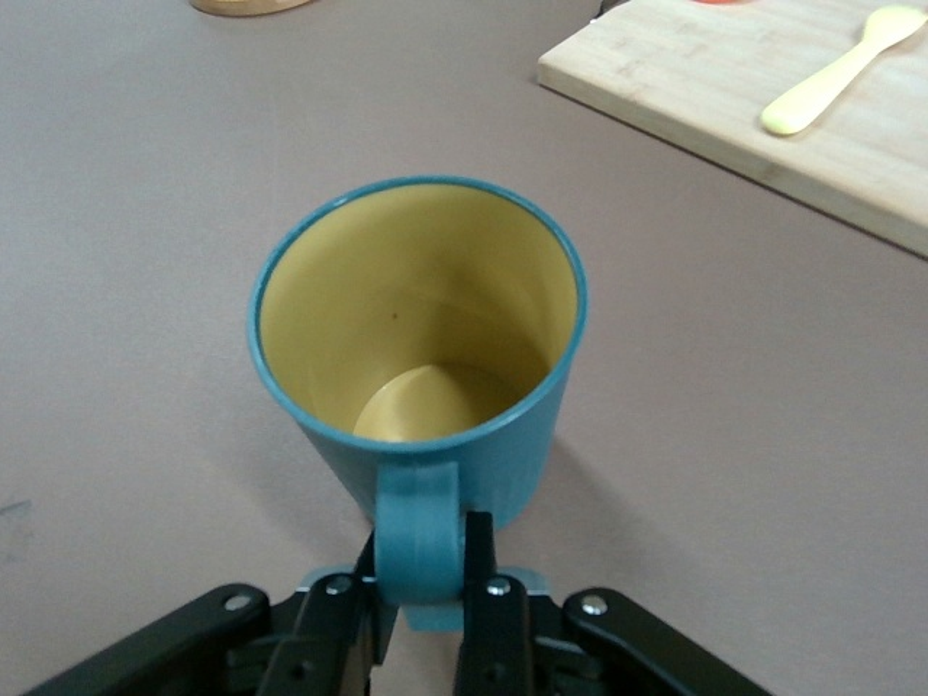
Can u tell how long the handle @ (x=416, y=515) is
3 centimeters.
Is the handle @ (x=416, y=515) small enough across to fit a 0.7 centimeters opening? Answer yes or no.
No.
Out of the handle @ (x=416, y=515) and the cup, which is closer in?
The handle.
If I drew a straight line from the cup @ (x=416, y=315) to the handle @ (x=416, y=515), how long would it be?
9 centimeters.
